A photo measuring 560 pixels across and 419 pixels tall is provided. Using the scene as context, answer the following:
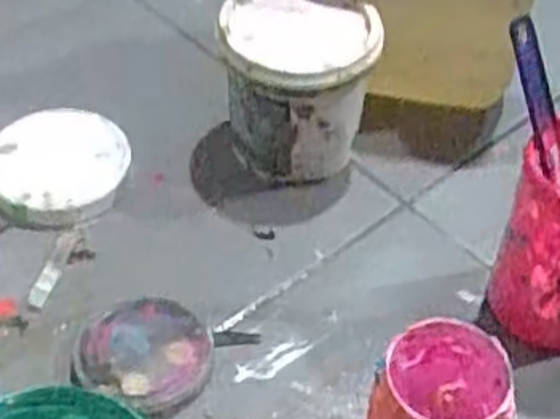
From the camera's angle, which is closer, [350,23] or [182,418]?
[182,418]

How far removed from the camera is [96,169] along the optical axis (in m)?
0.791

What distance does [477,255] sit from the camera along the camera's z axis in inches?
29.13

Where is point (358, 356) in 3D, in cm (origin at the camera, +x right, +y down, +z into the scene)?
(5.7, 10.7, 69.2)

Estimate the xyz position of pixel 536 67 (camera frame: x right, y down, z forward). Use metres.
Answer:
(0.160, -0.088, 0.591)

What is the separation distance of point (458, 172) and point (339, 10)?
0.165 metres

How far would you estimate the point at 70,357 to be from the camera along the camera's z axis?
0.668 metres

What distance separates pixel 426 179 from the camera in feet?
2.561

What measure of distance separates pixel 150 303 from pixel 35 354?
0.089 meters

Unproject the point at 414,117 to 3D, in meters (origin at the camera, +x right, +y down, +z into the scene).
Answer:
(0.114, -0.079, 0.808)

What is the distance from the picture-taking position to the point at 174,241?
73.2 centimetres

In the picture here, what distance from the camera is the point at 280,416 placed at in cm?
65.0

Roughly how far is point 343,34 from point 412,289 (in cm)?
21.2

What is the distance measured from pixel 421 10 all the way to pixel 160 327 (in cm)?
32.1

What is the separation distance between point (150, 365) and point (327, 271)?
16.3 centimetres

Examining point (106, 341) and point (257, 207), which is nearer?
point (106, 341)

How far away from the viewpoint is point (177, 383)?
0.641m

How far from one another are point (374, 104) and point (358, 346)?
204mm

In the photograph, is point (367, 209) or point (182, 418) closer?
point (182, 418)

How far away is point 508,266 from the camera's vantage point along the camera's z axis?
67.2 cm

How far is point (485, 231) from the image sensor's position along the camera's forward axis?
744mm
